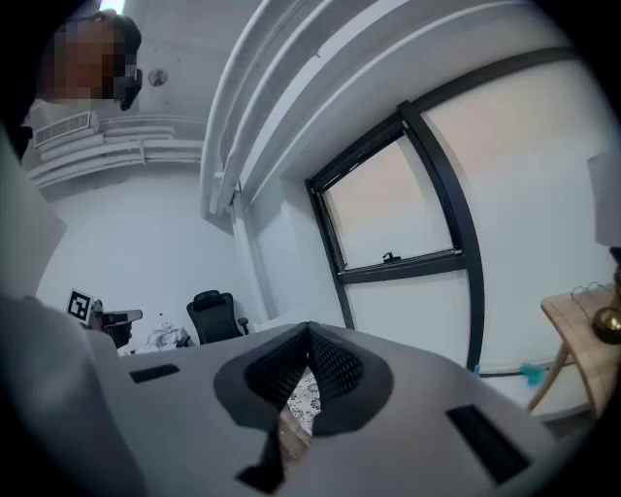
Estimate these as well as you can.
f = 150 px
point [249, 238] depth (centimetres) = 163.8
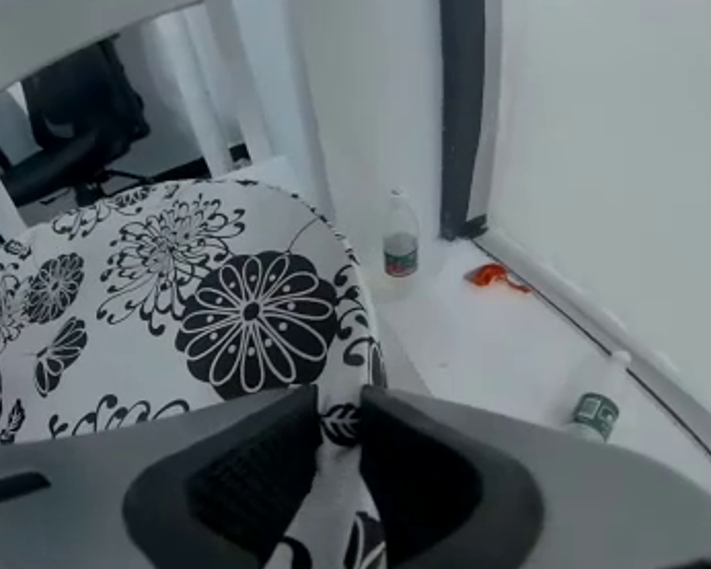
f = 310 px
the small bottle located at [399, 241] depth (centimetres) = 54.6
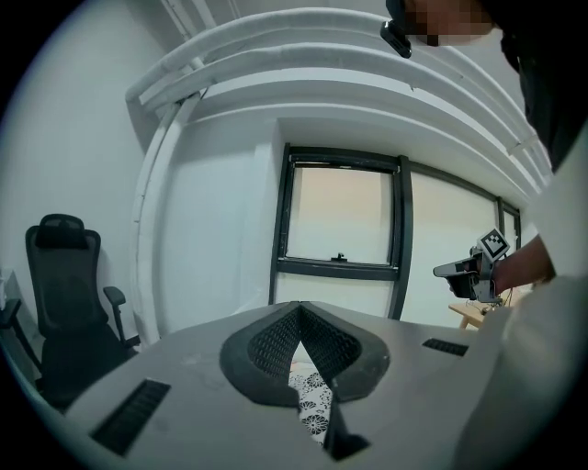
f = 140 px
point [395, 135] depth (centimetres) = 65.1
